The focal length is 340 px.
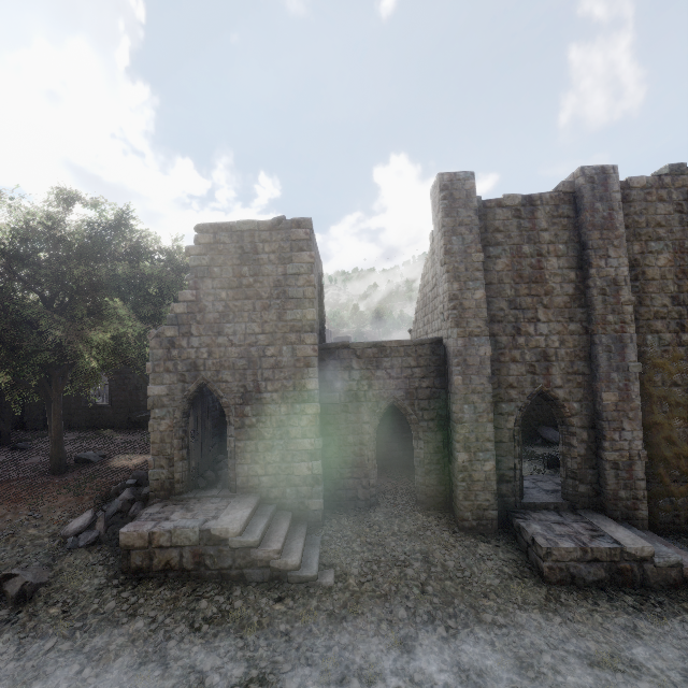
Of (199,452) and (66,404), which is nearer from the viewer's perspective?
(199,452)

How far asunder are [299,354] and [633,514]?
12587 mm

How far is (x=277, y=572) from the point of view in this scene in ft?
31.7

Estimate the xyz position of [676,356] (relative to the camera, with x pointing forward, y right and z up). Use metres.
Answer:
(12.12, 11.72, -0.44)

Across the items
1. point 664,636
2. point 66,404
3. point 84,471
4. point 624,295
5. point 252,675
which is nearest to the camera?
point 252,675

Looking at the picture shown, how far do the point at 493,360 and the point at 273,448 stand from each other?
27.9ft

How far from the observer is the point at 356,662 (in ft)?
25.0

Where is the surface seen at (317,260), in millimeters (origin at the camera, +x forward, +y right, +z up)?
(15141, -1159, 3667)

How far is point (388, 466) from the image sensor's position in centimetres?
1631

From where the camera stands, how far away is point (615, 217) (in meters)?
12.1

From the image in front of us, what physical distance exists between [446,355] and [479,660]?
27.9ft

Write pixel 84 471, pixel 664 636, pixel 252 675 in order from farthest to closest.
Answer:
pixel 84 471 > pixel 664 636 > pixel 252 675

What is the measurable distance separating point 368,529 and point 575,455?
772cm

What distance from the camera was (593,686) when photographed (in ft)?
23.8

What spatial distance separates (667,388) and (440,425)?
7929 millimetres

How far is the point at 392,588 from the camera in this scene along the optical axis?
376 inches

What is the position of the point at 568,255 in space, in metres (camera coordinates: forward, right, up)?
(12.48, 8.13, 3.22)

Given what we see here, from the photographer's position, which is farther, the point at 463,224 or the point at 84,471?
the point at 84,471

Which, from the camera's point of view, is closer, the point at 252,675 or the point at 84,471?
the point at 252,675

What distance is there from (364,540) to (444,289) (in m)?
9.09

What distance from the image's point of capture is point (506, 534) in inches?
460

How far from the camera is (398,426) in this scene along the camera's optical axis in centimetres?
1641

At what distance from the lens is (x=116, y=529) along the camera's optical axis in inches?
440
